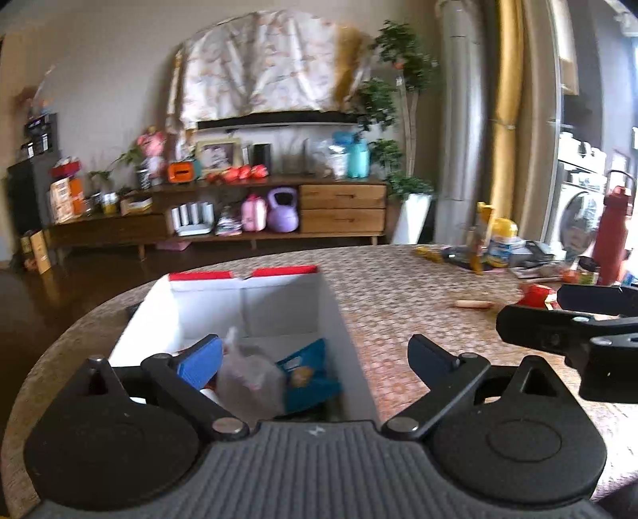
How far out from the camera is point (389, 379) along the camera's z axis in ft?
1.11

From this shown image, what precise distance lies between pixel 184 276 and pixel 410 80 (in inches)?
69.27

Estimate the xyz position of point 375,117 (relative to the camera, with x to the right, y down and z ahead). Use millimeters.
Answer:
(349, -885, 1616)

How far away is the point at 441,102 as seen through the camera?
5.234 ft

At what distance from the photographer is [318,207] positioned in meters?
1.70

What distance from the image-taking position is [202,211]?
5.975 feet

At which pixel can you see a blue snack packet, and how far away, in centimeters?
(309, 373), 29.7 centimeters

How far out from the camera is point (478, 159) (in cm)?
152.8

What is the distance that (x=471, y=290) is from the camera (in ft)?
1.74

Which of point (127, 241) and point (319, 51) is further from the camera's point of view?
point (127, 241)

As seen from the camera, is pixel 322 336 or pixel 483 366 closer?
pixel 483 366

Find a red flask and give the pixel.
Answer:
(612,236)

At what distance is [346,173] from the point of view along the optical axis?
1.73 metres

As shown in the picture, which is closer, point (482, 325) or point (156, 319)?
point (156, 319)

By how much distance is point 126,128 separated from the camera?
1.66 m

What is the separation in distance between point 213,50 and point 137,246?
1.46m

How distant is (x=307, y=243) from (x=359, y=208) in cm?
39.5

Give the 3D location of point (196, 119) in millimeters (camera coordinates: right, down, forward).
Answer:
(-756, -920, 1616)

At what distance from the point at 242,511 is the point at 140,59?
239.9 cm
